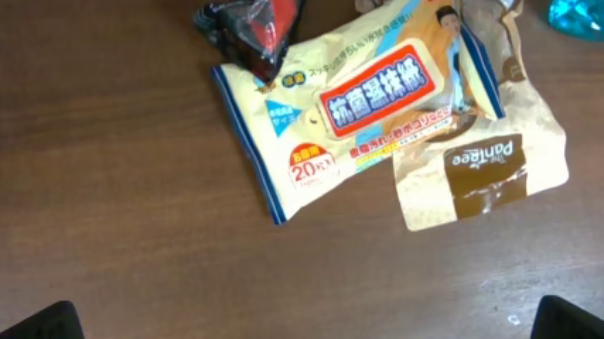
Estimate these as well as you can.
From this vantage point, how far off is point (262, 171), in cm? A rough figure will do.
The camera is 37cm from point (262, 171).
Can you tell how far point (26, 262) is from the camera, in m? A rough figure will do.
Point (26, 262) sits about 0.35m away.
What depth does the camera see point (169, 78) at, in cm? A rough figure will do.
It's roughly 37cm from the lens.
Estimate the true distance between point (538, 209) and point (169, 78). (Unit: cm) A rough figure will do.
roughly 36cm
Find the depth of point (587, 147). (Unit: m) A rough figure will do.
Depth: 0.45m.
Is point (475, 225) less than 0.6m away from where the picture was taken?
Yep
